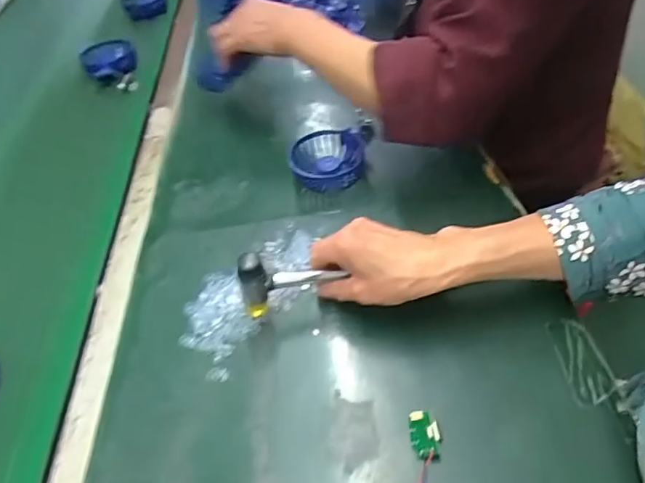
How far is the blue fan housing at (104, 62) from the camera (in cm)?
82.7
